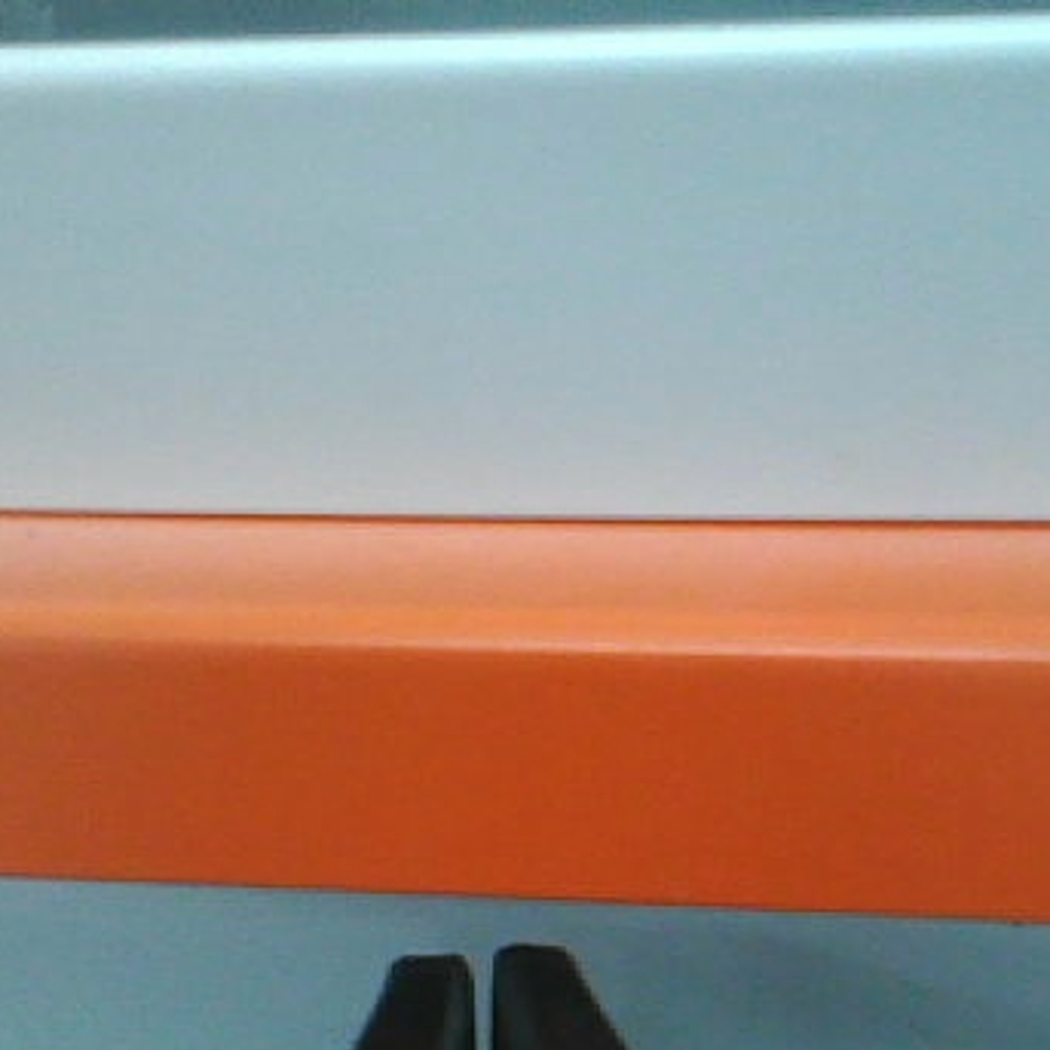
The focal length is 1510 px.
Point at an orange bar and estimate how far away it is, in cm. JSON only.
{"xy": [968, 720], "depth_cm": 10.8}
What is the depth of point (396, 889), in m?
0.12
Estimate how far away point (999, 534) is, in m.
0.12
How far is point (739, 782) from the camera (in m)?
0.11
